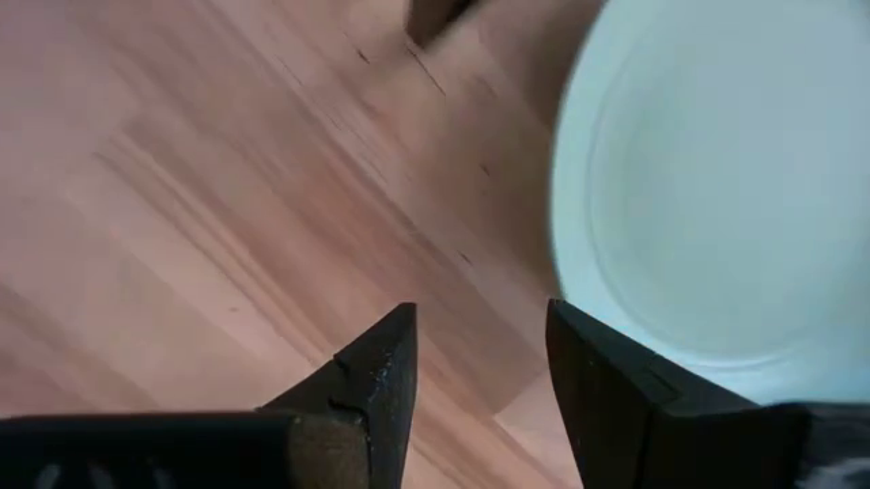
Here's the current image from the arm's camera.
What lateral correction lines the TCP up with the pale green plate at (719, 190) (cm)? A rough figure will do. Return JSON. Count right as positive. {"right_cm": 10}
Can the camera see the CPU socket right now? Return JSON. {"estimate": false}
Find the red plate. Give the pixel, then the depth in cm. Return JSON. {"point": null, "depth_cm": null}
